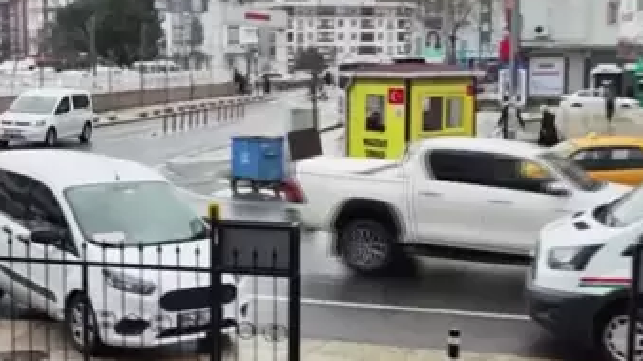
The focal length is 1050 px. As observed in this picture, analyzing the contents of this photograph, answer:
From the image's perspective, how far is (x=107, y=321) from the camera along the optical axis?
9.50 meters

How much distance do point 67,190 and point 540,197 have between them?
5.95 m

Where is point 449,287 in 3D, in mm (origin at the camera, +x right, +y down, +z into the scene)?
(1631, 1367, 13532)

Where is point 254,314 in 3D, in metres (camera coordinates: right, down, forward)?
(-0.67, 1.34, 10.52)

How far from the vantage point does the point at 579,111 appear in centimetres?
4483

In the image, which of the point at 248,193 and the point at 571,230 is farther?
the point at 248,193

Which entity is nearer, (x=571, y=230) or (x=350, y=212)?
(x=571, y=230)

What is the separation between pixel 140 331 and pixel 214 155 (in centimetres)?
2109

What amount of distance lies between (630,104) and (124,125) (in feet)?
81.0

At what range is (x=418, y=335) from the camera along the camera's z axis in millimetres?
11200

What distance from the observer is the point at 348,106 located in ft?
79.3

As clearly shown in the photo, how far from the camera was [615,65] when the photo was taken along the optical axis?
2613 inches

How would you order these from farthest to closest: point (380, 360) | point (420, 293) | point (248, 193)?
point (248, 193)
point (420, 293)
point (380, 360)

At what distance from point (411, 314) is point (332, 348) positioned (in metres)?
1.91

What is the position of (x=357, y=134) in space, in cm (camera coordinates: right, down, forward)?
(83, -105, 2412)

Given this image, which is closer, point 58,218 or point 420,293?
point 58,218

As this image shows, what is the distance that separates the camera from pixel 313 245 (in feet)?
53.3

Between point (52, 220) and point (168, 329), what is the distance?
199 cm

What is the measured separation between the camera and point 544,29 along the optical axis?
64.0 metres

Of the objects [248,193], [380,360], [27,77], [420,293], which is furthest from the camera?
[27,77]

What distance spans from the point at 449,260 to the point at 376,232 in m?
1.33

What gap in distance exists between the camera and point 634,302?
24.7 feet

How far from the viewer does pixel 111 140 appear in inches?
1425
